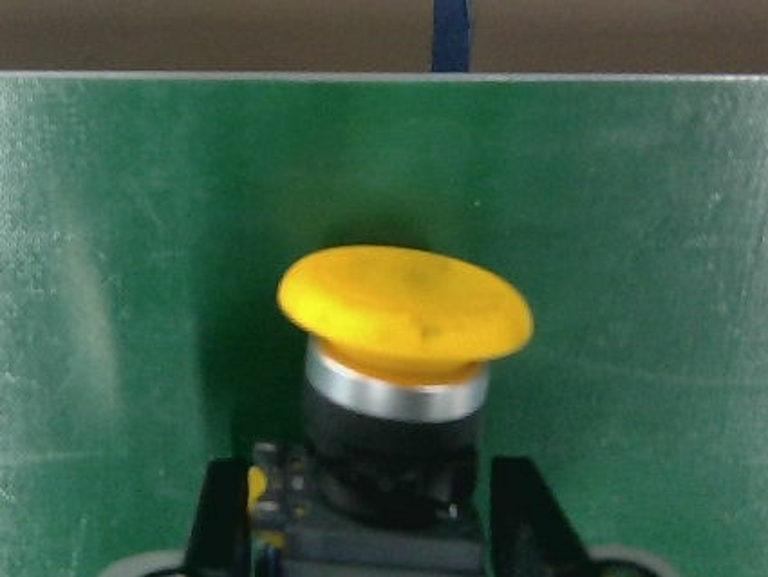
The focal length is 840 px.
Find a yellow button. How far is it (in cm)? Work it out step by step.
Position in the image: (405, 315)
Opposite edges: (278, 291), (526, 340)
Size in the image = √((526 - 278)² + (340 - 291)²) = 253 px
True size ≈ 4.2 cm
Depth = focal length · true size / size in the image = 840 · 4.2 / 253 = 13.9 cm
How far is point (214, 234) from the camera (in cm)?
15.2
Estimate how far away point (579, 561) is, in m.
0.12
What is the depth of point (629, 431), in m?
0.16
